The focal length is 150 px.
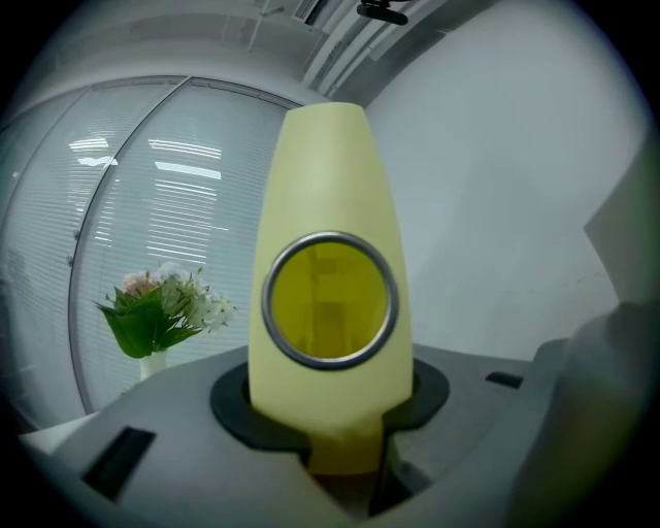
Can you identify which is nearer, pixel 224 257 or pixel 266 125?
pixel 224 257

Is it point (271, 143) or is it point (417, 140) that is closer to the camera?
point (417, 140)

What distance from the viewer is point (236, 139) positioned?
644 millimetres

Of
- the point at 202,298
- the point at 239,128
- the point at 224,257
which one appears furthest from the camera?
the point at 239,128

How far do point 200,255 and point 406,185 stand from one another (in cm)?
98.8

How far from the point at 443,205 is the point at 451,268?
10.04 inches

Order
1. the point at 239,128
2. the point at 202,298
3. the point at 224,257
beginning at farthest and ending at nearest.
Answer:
the point at 239,128
the point at 224,257
the point at 202,298

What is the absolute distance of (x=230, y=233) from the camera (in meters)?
0.585

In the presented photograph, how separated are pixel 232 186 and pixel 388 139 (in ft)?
3.229

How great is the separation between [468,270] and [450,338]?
24.5 cm

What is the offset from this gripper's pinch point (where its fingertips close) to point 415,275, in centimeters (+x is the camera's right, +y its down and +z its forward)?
(34.9, 0.3, 50.1)

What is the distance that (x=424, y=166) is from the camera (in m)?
0.609

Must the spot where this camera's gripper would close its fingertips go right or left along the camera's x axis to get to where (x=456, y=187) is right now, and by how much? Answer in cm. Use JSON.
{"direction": "right", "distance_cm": 48.3}

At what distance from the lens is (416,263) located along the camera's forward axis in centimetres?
61.6

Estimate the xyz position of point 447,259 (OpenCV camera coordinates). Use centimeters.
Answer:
(43.1, -1.2, 49.9)

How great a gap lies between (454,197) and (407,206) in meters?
0.228

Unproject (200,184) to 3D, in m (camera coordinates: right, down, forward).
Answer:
(-0.584, -0.353, 0.534)

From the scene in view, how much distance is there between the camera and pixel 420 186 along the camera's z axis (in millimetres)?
629

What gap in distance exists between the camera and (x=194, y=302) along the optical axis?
0.675 ft

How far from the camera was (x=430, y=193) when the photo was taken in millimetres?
580

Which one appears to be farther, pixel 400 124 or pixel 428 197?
pixel 400 124

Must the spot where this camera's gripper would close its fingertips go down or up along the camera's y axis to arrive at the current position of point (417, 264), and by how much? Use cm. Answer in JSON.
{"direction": "up", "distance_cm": 4.5}

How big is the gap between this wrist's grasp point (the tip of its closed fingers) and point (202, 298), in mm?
247

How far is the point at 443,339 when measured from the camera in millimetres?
454

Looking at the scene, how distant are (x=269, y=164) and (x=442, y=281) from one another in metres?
0.983

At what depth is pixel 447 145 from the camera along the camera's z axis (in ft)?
1.630

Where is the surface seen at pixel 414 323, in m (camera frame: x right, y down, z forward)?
(0.345, 0.252, 0.576)
